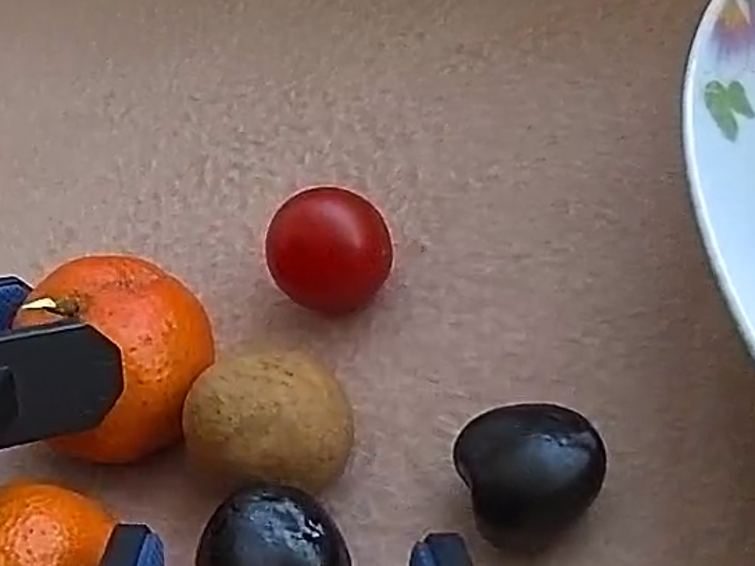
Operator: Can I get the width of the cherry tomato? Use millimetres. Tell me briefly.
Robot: Around 25 mm, I'd say.
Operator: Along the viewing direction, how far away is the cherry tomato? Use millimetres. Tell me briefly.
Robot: Approximately 160 mm.
